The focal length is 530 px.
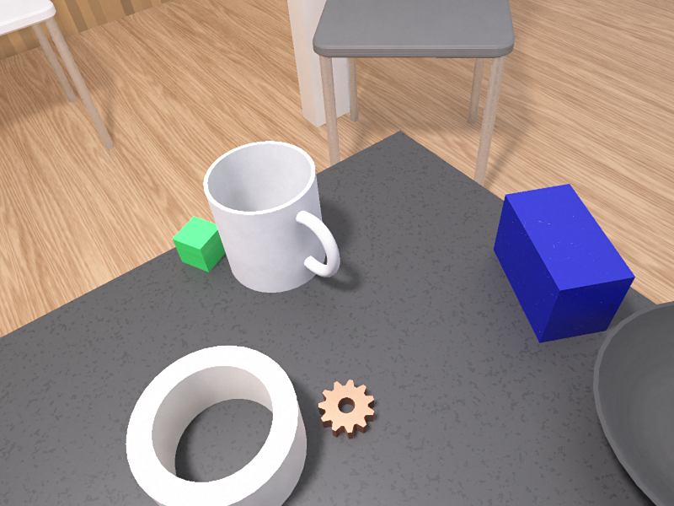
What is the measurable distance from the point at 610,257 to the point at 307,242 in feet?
0.73

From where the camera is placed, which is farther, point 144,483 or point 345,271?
point 345,271

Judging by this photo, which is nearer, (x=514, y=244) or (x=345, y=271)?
(x=514, y=244)

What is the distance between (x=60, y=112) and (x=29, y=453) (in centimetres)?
185.6

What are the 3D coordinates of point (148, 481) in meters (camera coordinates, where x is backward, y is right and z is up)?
(-0.309, -0.109, -0.132)

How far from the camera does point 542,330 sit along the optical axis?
1.299ft

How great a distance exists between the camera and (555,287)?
0.36m

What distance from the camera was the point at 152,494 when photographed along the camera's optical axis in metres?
0.30

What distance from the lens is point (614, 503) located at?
1.072 ft

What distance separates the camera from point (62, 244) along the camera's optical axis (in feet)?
4.82

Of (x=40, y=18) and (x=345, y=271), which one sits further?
(x=40, y=18)

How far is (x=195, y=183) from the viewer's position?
1.60 meters

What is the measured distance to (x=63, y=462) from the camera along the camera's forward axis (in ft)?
1.21

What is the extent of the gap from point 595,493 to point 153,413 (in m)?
0.28

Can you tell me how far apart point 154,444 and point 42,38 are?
189.7cm

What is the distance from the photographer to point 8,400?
0.41m

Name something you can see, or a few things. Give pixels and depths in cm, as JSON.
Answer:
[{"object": "gear", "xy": [346, 419], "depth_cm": 36.4}, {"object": "cube", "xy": [200, 244], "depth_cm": 45.8}, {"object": "block", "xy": [559, 263], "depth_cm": 37.2}]

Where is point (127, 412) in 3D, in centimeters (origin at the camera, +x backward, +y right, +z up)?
(-39.1, -15.4, -11.7)
